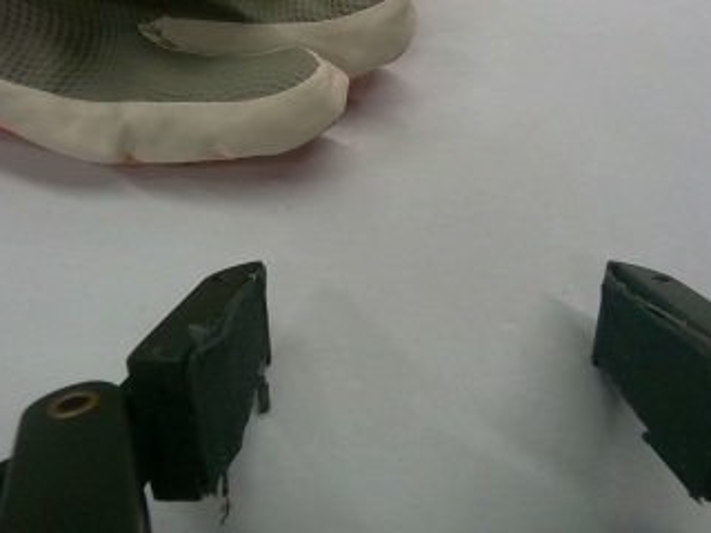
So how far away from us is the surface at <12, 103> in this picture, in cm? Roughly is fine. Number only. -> 12
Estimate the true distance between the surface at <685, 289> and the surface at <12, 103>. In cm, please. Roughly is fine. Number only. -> 15
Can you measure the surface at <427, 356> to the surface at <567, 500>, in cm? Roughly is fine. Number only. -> 4
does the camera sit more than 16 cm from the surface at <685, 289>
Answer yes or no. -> No.
